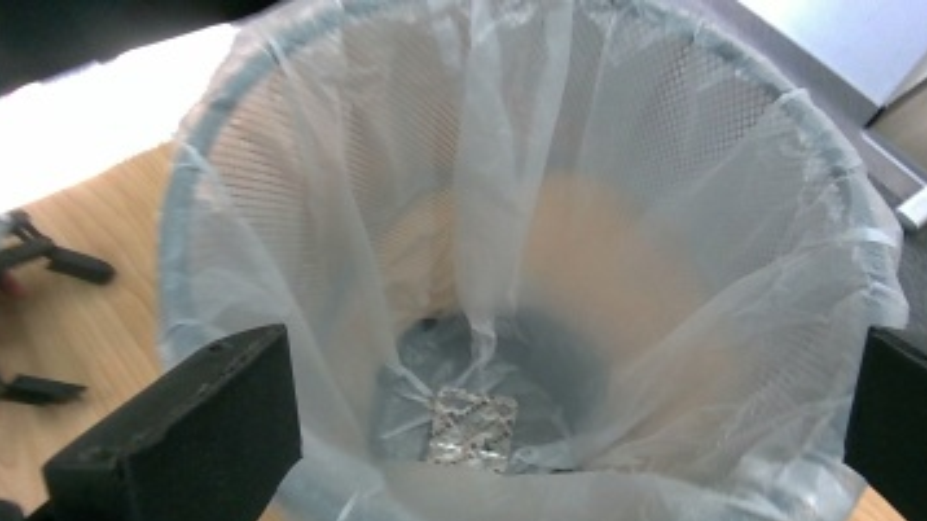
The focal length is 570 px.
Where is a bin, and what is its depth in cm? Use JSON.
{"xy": [529, 312], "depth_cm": 39.9}
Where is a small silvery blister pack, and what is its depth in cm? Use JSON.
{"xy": [472, 428], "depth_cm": 40.1}
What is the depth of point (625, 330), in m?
0.33
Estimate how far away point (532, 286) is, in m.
0.38
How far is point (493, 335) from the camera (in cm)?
41.0
